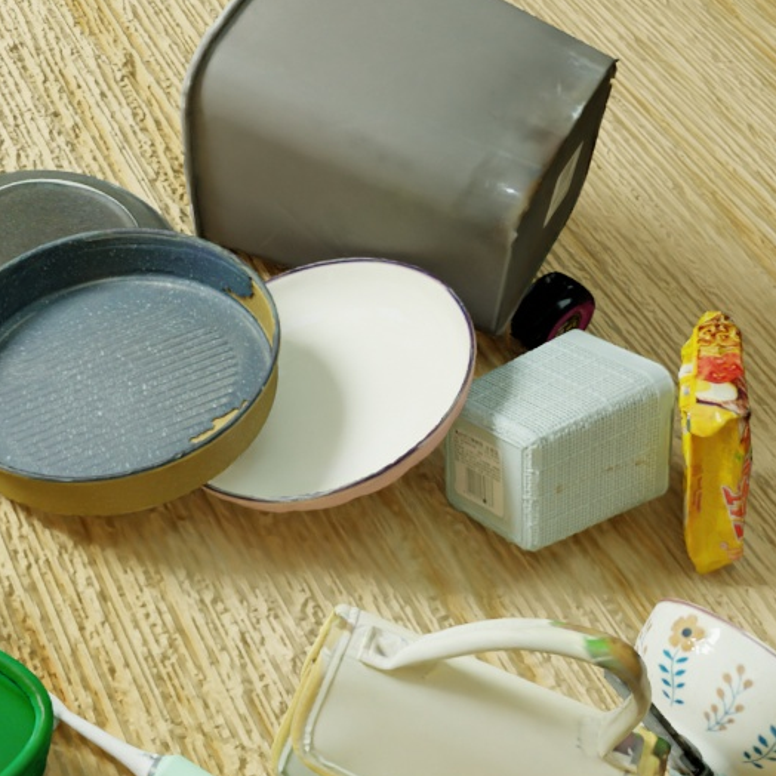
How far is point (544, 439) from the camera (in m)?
0.759
